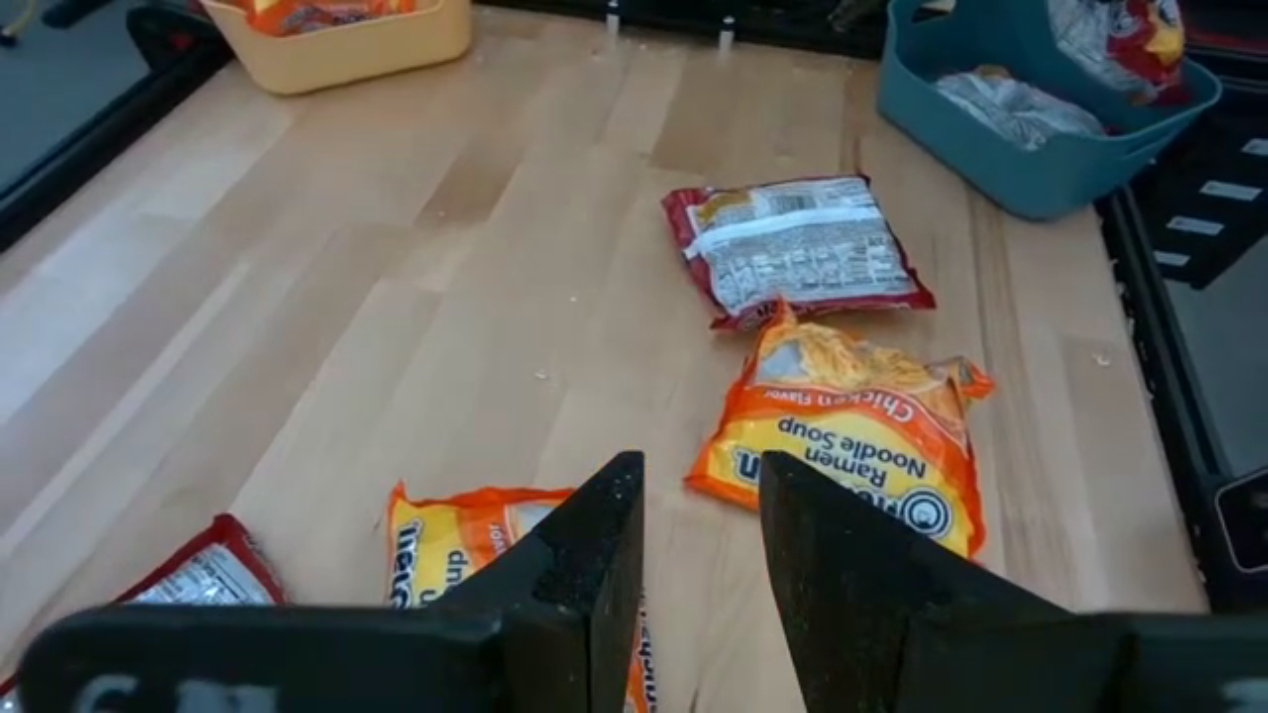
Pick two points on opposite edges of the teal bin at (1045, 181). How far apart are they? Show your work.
True span: about 19.4 cm
Opposite edges: (887, 49), (1153, 158)
Span in the image = sqrt((1153 - 887)^2 + (158 - 49)^2) = 287 px
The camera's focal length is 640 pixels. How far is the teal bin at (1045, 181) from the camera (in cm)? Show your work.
Depth = focal length * true span / span in the image = 640 * 19.4 / 287 = 43.3 cm
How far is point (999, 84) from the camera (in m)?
0.50
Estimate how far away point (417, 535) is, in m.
0.28
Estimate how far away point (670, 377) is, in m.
0.37
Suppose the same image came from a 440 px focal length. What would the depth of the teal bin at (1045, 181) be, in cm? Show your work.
Depth = focal length * true span / span in the image = 440 * 19.4 / 287 = 29.7 cm
